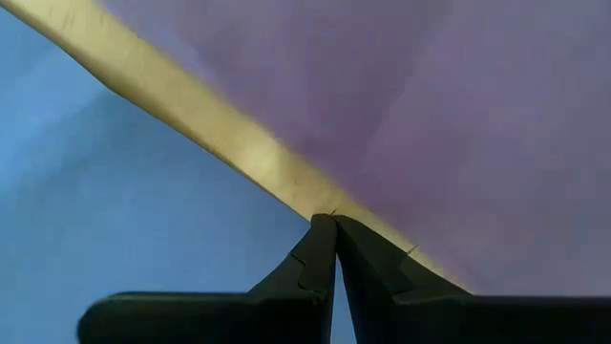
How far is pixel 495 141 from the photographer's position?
0.081 metres

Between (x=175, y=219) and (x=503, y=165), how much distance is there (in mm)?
105

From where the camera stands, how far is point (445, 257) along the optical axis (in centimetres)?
10.1

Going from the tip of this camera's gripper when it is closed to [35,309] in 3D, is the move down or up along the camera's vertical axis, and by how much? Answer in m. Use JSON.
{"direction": "down", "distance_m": 0.036}

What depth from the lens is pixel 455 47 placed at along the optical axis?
2.78 inches

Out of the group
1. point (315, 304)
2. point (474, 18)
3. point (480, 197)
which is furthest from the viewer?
point (480, 197)

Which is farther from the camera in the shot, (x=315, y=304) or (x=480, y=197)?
(x=480, y=197)

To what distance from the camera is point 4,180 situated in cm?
10.1

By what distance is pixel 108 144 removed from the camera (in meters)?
0.101

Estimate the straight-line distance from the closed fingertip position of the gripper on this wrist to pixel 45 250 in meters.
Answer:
0.107

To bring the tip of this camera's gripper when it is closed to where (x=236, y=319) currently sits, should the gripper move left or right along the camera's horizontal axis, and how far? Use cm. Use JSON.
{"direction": "left", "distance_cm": 1.8}

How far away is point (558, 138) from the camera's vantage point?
8.0cm

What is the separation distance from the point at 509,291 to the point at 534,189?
0.137 ft

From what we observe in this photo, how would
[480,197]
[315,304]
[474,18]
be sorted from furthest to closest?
[480,197], [474,18], [315,304]

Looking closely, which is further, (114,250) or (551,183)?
(114,250)

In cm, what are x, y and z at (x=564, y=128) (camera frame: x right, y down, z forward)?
(6.6, -1.2, 7.8)

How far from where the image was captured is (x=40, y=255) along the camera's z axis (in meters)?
0.114

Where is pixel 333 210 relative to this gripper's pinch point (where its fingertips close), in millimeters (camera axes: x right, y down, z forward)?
(-1, -7, -4)

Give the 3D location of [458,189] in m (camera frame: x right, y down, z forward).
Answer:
(0.043, 0.004, 0.089)

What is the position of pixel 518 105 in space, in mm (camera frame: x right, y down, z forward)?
(52, -17, 76)

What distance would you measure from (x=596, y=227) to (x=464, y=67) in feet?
0.221

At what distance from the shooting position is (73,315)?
0.126m

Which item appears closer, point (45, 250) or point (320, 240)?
point (320, 240)

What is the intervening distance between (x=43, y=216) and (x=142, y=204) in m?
0.035

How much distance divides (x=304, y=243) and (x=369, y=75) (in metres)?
0.045

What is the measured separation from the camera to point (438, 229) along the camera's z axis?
9.6 cm

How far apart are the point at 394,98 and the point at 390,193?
2.9cm
